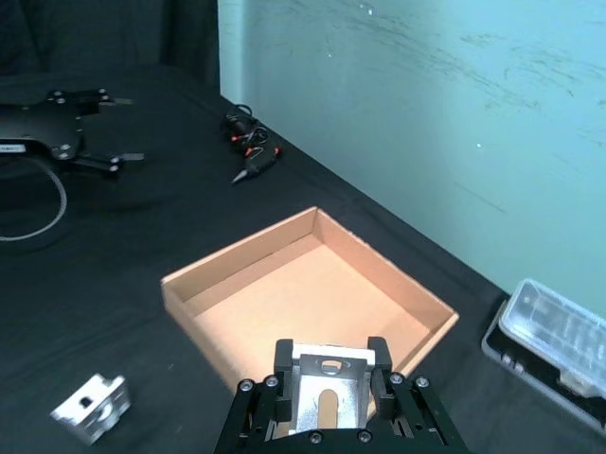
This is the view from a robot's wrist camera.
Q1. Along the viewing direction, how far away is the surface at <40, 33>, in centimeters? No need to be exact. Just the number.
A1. 71

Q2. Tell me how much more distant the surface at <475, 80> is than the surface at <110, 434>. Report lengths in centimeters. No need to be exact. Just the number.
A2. 38

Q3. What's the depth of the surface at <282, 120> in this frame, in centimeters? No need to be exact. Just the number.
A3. 106

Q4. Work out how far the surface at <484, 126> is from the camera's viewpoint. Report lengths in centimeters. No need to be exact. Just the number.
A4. 66

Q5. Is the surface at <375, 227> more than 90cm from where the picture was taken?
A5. no

